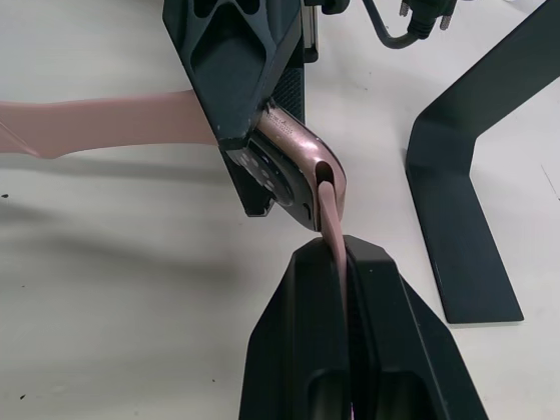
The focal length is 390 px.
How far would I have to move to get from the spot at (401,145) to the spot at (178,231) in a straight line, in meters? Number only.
0.157
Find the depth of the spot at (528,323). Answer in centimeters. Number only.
21.8
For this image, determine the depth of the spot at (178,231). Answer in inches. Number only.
6.2
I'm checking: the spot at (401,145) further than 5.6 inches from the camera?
yes
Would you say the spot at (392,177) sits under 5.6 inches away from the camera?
no
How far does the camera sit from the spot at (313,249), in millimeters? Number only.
80
